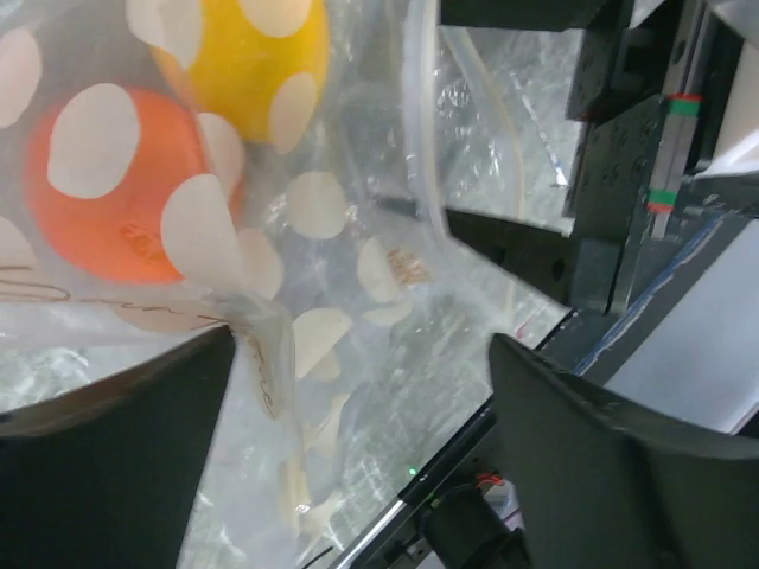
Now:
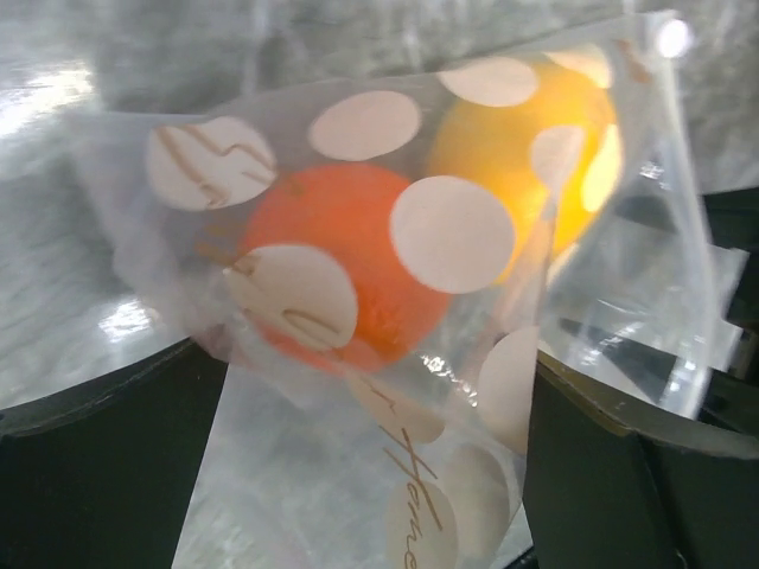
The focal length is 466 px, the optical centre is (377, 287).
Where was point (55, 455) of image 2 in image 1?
on the gripper
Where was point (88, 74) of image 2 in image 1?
out of view
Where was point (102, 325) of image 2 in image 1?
out of view
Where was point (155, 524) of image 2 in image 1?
on the gripper
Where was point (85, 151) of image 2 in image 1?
out of view
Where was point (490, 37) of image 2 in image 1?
out of view
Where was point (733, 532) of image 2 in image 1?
on the gripper
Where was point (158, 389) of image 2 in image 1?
on the gripper
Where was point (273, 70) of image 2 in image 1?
out of view
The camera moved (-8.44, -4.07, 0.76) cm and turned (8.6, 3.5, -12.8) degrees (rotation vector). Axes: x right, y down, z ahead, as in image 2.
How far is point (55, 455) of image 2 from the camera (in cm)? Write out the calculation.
Same point in image 1: it moves with the camera, so can't triangulate
Depth by eye ≈ 7.1 cm
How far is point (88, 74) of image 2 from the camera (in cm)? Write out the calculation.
Same point in image 1: out of view, so can't triangulate
Depth by eye ≈ 14.0 cm
